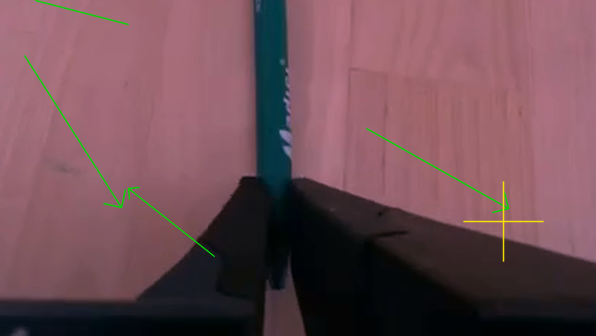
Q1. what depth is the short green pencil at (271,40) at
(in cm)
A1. The depth is 11.4 centimetres.

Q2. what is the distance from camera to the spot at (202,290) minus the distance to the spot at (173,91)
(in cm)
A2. Estimated -5.2 centimetres.

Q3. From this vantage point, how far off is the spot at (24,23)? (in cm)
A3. Its depth is about 10.9 centimetres.

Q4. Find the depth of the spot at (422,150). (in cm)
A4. I'd say 12.5 centimetres.

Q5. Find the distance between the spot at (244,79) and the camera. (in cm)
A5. That's 11.9 centimetres.

